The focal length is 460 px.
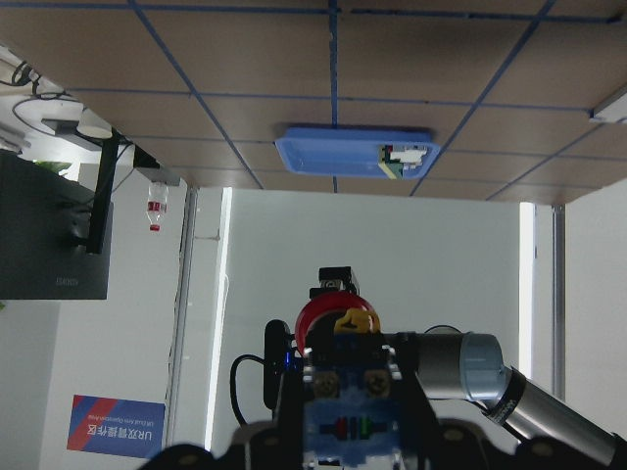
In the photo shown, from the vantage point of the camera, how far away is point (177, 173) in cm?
133.8

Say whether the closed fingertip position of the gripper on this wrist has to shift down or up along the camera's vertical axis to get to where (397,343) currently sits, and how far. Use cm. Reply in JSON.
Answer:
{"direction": "down", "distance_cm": 6.0}

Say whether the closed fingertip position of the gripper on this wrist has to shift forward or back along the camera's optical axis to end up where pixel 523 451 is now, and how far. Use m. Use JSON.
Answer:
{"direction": "back", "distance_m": 0.055}

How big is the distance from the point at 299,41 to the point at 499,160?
2.067ft

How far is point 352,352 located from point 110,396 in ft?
8.814

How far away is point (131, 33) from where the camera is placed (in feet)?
2.000

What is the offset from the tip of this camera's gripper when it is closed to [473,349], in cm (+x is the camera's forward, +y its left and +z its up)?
(35.1, -16.5, -7.0)

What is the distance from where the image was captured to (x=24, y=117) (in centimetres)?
108.0

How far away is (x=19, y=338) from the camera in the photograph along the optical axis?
253.4cm

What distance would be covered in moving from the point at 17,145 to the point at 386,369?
1.475 m

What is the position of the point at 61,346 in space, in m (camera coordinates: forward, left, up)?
(2.513, 1.406, -0.615)

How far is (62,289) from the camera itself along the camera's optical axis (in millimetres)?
1186

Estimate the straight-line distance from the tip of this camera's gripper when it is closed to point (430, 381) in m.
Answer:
0.381

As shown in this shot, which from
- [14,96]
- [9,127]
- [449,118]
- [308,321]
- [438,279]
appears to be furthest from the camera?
[438,279]

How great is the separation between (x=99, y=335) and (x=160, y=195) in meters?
1.403

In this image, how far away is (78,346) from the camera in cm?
250.6

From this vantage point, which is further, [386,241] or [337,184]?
[386,241]

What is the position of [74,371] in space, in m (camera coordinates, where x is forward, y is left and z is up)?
(2.492, 1.319, -0.749)

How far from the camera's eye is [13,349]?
2529 millimetres

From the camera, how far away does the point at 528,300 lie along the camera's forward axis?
7.628 feet

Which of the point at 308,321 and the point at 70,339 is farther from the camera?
the point at 70,339

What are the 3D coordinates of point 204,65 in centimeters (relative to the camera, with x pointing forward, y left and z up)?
(68.4, 16.7, 25.5)

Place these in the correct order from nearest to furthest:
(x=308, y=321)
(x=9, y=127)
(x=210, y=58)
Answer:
(x=308, y=321)
(x=210, y=58)
(x=9, y=127)

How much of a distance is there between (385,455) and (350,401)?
0.019 m

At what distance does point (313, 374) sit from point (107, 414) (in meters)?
2.717

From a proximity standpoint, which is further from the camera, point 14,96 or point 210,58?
point 14,96

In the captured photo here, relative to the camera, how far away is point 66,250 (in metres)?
1.190
